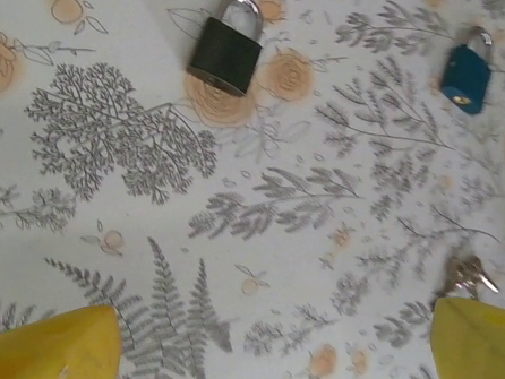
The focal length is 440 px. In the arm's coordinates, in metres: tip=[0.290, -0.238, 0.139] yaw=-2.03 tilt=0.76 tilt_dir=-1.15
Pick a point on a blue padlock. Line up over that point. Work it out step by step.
Blue padlock: at (465, 77)
Spot straight below the gripper: (133, 264)
Error right in the picture ≈ 0.218 m
Error up in the picture ≈ 0.112 m
Picture right, in the arm's axes = (cos(yaw), sin(yaw)) = (cos(-2.03), sin(-2.03)) = (-0.443, -0.896)
Picture up, in the arm's axes = (-sin(yaw), cos(yaw)) = (0.896, -0.443)
Move = error right × picture right + error up × picture up = 0.218 × (-0.443, -0.896) + 0.112 × (0.896, -0.443) = (0.004, -0.245) m
Target = tip + move = (0.290, -0.238) + (0.004, -0.245) = (0.294, -0.483) m
Length of the move = √(0.004² + (-0.245)²) = 0.245 m
Lined up before moving (within 0.02 m)? 0.245 ≥ 0.02, so no
